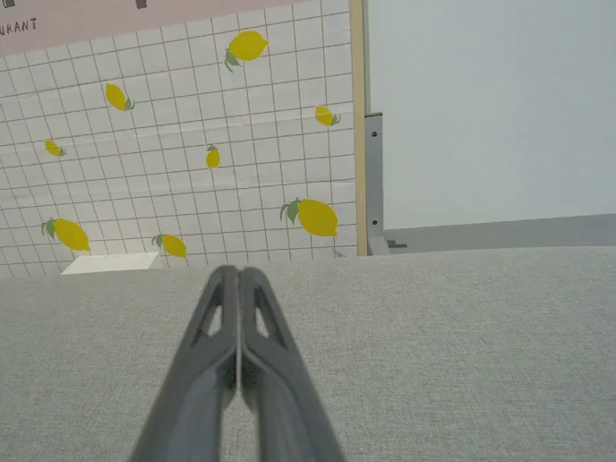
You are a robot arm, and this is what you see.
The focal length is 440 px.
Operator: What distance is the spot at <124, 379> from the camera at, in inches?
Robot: approximately 11.6 inches
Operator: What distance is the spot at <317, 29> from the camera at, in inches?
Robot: approximately 31.6 inches
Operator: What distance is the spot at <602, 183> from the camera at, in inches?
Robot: approximately 43.0 inches
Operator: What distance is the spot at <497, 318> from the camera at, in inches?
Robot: approximately 13.8 inches
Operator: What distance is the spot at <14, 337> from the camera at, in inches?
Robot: approximately 13.7 inches
